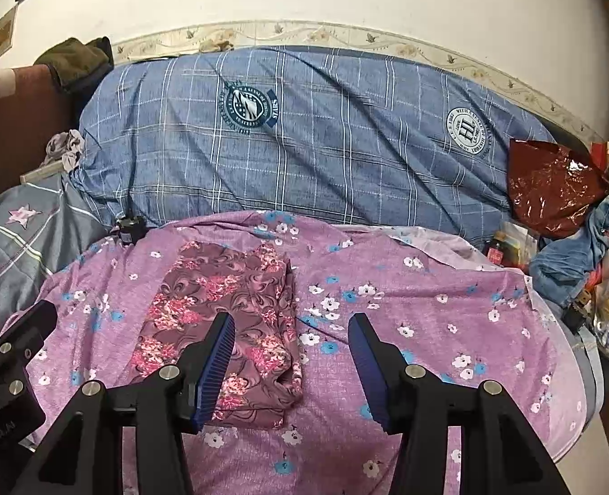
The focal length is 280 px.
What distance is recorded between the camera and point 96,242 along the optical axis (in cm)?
48.1

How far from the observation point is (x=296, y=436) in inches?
9.22

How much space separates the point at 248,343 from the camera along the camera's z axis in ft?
0.919

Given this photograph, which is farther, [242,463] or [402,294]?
[402,294]

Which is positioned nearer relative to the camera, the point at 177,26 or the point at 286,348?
the point at 286,348

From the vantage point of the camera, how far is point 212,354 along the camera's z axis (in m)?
0.089

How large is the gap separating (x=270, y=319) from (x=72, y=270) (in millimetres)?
393

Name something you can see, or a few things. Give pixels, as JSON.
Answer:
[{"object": "red foil bag", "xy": [554, 190]}]

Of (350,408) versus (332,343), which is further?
(332,343)

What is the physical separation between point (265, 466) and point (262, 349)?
5.00 inches

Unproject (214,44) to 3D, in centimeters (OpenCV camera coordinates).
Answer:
(-23.4, -54.8, 57.0)

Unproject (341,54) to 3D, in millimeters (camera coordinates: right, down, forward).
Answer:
(99, -484, 571)

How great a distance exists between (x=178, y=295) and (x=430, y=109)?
0.646 meters

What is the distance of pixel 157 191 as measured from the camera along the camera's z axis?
560 mm

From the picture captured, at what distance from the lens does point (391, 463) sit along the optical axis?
20.8 centimetres

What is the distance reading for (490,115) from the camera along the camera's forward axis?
21.51 inches

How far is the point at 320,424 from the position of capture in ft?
0.808

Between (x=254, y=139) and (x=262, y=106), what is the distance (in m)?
0.078
